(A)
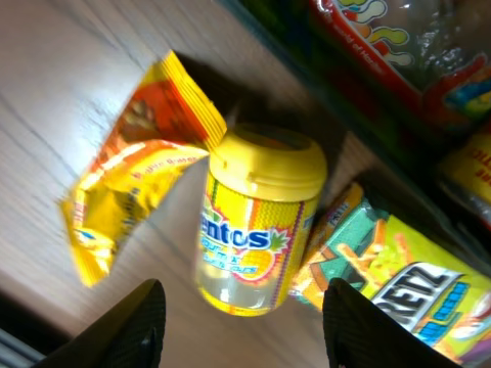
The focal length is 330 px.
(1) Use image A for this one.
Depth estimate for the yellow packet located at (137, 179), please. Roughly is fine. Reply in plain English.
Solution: Roughly 17 cm.
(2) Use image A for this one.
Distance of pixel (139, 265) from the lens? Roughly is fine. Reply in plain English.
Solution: Roughly 23 cm.
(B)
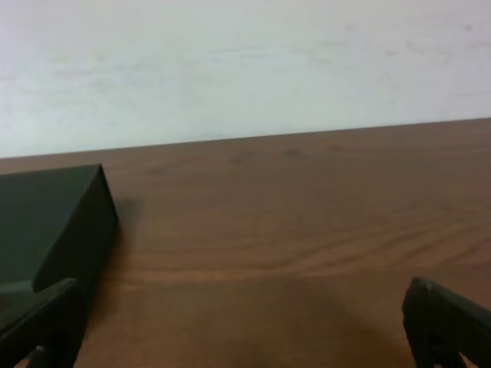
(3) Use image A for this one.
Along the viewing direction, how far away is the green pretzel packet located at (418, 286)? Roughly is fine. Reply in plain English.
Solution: Its depth is about 19 cm.
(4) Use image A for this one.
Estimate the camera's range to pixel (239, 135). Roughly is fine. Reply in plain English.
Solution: Somewhere near 15 cm.
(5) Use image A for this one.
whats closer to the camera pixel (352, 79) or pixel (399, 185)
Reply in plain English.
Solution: Pixel (352, 79) is closest.
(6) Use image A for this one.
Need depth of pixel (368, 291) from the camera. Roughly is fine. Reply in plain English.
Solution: About 19 cm from the camera.
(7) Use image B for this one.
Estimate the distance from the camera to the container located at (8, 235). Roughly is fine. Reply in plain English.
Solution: Depth: 27 cm.
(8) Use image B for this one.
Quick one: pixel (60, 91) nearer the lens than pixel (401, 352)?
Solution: Nope
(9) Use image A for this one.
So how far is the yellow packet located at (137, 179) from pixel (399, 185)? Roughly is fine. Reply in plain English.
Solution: Close to 15 cm.
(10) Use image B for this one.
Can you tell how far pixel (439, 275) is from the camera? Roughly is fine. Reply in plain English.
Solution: Roughly 31 cm from the viewpoint.
